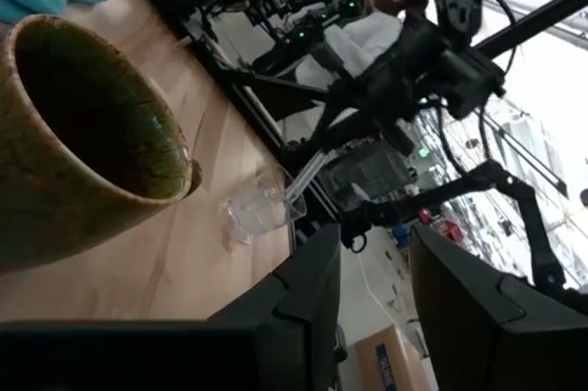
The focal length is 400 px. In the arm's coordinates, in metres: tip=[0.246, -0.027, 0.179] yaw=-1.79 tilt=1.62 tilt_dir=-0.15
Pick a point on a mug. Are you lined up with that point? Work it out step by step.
Mug: at (73, 164)
Going straight down, the gripper lands: below the image
Gap right in the image ≈ -0.068 m
Gap up in the image ≈ 0.041 m
Image right, in the arm's axes = (cos(yaw), sin(yaw)) = (cos(-1.79), sin(-1.79)) = (-0.217, -0.976)
Image up, in the arm's axes = (-sin(yaw), cos(yaw)) = (0.976, -0.217)
Move = gap right * image right + gap up * image up = -0.068 * (-0.217, -0.976) + 0.041 * (0.976, -0.217) = (0.055, 0.057) m
Target = tip + move = (0.246, -0.027) + (0.055, 0.057) = (0.301, 0.030) m
Length of the move = sqrt(0.055^2 + 0.057^2) = 0.079 m
Lined up (within 0.02 m)? 0.079 >= 0.02, so no
